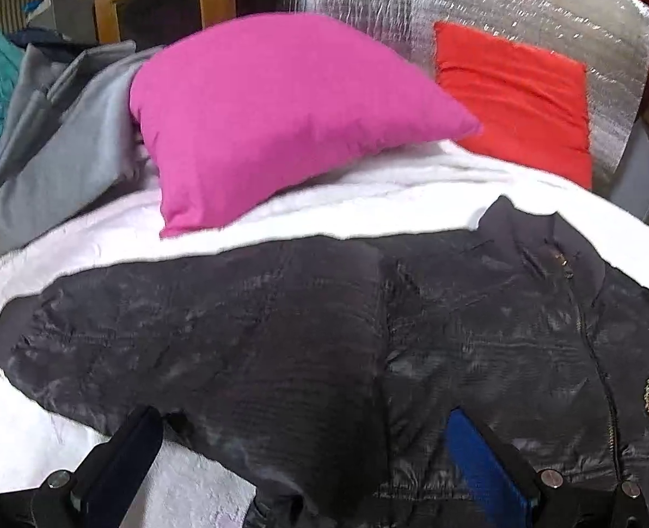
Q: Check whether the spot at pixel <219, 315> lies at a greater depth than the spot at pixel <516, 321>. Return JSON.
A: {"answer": false}
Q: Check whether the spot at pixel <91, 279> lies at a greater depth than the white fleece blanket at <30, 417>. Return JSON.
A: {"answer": true}
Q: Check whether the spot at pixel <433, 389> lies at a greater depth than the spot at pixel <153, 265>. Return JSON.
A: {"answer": false}
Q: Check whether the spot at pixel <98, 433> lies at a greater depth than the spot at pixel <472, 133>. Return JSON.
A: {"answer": false}
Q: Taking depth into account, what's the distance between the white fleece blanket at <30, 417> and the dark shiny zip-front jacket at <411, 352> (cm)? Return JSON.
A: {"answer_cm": 29.6}
